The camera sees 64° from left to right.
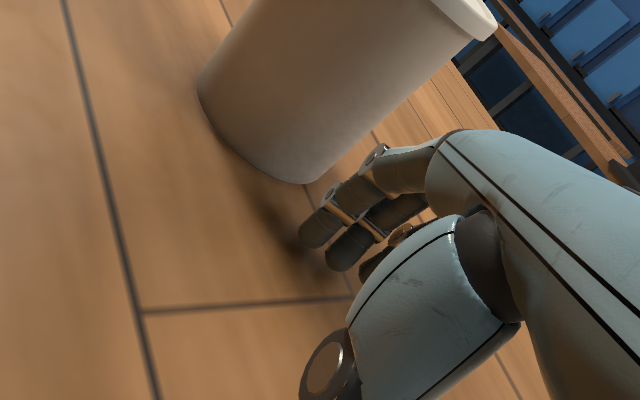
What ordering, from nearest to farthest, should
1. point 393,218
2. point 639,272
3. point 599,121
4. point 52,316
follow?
point 639,272, point 52,316, point 393,218, point 599,121

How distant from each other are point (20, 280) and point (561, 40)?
180.21 inches

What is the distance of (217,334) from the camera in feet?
0.63

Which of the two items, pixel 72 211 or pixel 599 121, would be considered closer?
pixel 72 211

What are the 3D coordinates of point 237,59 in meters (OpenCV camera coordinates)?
(-0.041, -0.070, 0.253)

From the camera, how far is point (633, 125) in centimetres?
372.3

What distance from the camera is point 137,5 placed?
0.29 meters

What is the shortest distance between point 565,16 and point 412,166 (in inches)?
182.99

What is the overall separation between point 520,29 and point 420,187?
3684mm

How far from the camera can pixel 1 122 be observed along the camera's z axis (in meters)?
0.18

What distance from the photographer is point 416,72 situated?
242 millimetres

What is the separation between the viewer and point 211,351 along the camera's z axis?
7.27 inches

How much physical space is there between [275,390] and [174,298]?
0.170ft

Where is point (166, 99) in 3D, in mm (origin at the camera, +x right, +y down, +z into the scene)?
(-77, -51, 256)

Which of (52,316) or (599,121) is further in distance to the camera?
(599,121)

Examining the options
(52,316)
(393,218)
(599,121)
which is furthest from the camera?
(599,121)

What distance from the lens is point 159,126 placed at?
24.0 cm

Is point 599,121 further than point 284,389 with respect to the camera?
Yes

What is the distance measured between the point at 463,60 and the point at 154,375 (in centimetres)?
444.5

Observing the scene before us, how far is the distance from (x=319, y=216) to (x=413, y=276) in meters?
0.13

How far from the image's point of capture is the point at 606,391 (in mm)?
61

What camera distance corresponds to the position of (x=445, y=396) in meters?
0.27

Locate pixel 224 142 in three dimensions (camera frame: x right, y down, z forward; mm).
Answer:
(-50, -30, 267)
